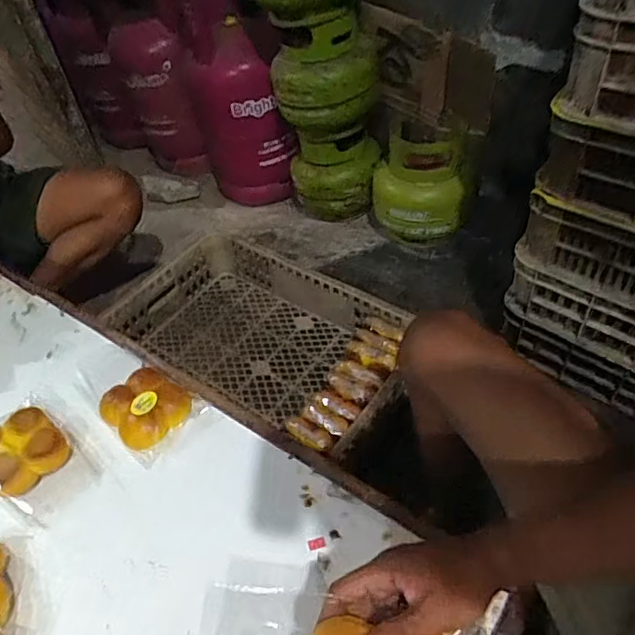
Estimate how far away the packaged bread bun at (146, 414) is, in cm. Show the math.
Opposite edges: (122, 441), (186, 390)
True span ≈ 12.1 cm
Span in the image = sqrt((186 - 122)^2 + (441 - 390)^2) = 82 px
Focal length ≈ 530 px
Distance from the camera = focal length * true span / span in the image = 530 * 12.1 / 82 = 78.2 cm
